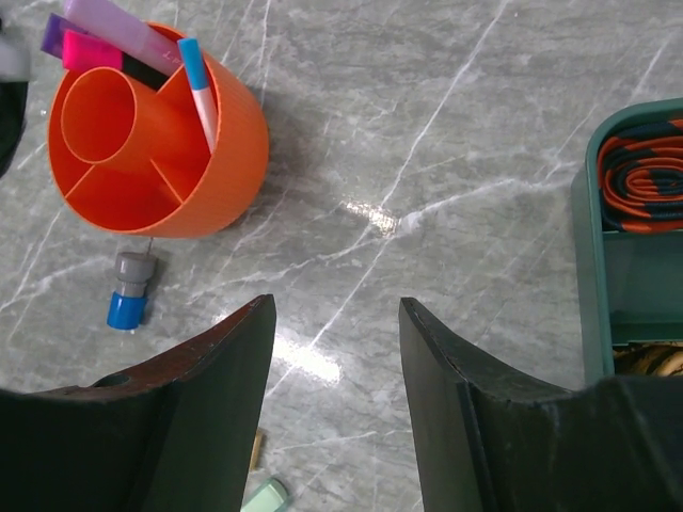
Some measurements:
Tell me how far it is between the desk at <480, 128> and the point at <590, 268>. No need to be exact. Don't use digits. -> fourteen centimetres
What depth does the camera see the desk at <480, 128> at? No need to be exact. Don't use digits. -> thirty-two centimetres
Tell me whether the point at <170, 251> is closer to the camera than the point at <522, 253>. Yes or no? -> no
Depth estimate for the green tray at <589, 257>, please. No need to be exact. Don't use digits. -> twenty-three centimetres
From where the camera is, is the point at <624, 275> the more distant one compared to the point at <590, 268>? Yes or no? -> yes
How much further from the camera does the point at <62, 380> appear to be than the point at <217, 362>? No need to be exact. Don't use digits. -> thirty-three centimetres
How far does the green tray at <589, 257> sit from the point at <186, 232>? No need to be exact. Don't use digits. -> twenty-seven centimetres
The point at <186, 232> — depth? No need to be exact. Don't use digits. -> thirty-one centimetres
